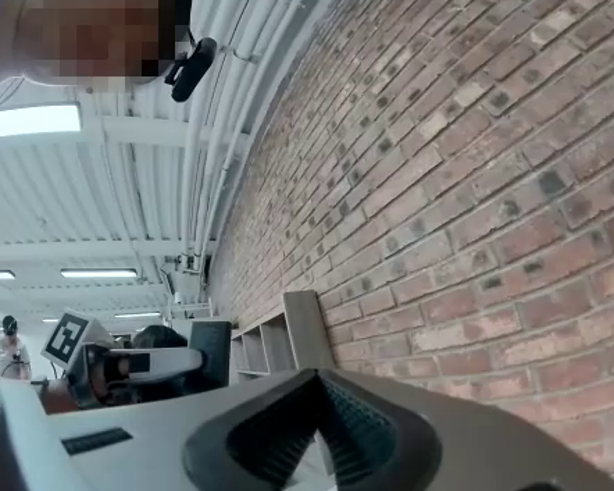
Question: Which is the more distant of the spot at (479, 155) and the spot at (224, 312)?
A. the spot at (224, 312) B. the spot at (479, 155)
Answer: A

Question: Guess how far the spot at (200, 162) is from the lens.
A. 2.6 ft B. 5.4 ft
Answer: B

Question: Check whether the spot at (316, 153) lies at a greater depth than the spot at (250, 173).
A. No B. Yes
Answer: A

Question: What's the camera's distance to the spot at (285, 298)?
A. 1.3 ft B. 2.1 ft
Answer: B

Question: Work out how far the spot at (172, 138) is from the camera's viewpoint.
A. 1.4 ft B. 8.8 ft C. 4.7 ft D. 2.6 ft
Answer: C

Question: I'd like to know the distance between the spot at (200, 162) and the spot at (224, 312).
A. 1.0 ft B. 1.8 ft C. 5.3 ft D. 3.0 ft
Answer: C

